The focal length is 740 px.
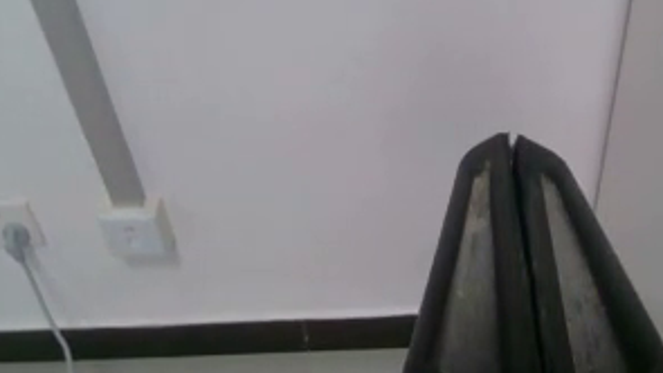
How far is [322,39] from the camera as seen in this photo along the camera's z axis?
70.9 cm

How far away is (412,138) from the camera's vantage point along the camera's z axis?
0.78 m

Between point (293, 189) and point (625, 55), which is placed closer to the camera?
point (625, 55)

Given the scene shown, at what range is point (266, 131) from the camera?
0.78 m

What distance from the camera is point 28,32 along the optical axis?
72.5cm

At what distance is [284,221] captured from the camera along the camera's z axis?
85.8cm

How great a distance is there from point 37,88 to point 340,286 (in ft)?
1.31

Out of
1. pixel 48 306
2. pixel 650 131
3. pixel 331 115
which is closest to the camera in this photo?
pixel 650 131

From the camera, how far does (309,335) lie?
3.180ft

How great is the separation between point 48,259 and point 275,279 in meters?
0.26

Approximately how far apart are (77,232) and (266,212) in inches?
8.54

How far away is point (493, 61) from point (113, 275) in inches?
20.57

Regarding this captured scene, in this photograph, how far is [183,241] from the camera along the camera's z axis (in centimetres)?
88.5

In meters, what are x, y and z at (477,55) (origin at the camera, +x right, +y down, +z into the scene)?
(0.144, -0.130, 0.708)

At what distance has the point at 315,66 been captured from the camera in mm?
727

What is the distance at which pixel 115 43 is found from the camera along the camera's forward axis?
727 mm

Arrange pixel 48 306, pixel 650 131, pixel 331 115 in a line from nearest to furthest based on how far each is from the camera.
pixel 650 131 < pixel 331 115 < pixel 48 306

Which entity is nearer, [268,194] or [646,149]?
[646,149]

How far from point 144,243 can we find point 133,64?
219 millimetres

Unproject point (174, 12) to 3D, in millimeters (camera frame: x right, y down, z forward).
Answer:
(-141, -160, 702)

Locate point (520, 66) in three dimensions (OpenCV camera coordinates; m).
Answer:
(0.188, -0.121, 0.711)

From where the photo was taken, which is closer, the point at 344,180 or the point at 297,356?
the point at 344,180

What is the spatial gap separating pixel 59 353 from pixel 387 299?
435mm
